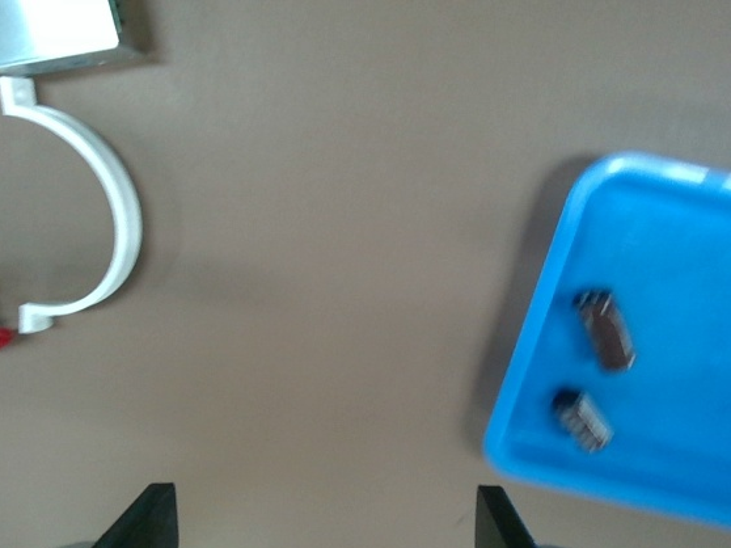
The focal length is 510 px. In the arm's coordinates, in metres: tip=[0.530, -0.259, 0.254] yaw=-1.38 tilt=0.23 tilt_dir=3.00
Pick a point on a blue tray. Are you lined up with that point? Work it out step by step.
Blue tray: pixel (672, 235)
Spot straight below the gripper: (368, 300)
Offset right in the image ≈ 0.229 m
Offset up in the image ≈ 0.053 m
Image right, in the arm's axes = (cos(yaw), sin(yaw)) = (cos(-1.38), sin(-1.38)) = (0.190, -0.982)
Image up, in the arm's axes = (-sin(yaw), cos(yaw)) = (0.982, 0.190)
Move = offset right × image right + offset up × image up = 0.229 × (0.190, -0.982) + 0.053 × (0.982, 0.190) = (0.096, -0.215) m
Target = tip + move = (0.530, -0.259) + (0.096, -0.215) = (0.626, -0.474) m
Length of the move = √(0.096² + (-0.215)²) = 0.235 m
Lined up (within 0.02 m)? 0.235 ≥ 0.02, so no
